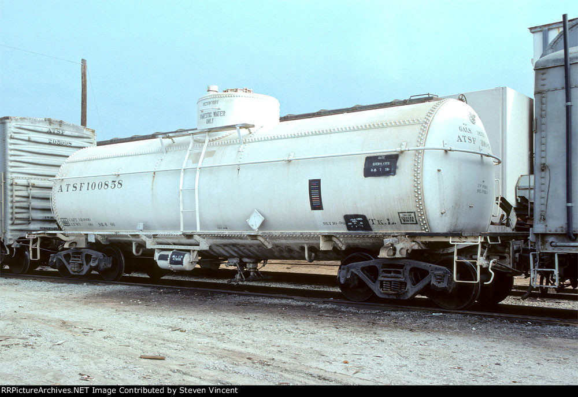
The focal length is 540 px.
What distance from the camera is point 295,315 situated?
29.0ft

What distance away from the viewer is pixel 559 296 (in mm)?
10680

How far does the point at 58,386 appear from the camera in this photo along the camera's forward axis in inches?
195

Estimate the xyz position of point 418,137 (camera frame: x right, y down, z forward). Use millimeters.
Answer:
(2069, -972, 8586)

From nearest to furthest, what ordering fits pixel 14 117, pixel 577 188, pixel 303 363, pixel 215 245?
pixel 303 363, pixel 577 188, pixel 215 245, pixel 14 117

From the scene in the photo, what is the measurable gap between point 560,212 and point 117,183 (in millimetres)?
9283

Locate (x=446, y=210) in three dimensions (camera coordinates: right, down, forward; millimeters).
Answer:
(2534, 186, 8625)

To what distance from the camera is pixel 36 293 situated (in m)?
11.5

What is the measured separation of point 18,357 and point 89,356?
0.80 meters

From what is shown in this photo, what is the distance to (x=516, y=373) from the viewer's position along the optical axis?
543 centimetres

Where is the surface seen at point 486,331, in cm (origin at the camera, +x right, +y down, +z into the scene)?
(277, 186, 752)

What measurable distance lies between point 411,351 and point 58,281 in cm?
1065

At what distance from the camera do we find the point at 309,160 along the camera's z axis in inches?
378

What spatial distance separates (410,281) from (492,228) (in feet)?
7.98

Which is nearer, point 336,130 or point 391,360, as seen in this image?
point 391,360

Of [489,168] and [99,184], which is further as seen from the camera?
[99,184]

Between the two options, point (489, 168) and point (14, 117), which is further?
point (14, 117)

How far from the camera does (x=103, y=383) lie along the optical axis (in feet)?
16.5

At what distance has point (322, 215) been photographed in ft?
31.2

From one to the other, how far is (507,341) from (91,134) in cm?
1440

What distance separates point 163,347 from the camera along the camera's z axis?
6.60 m

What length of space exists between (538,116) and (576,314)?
347 cm

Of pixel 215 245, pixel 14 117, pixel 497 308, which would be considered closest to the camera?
pixel 497 308
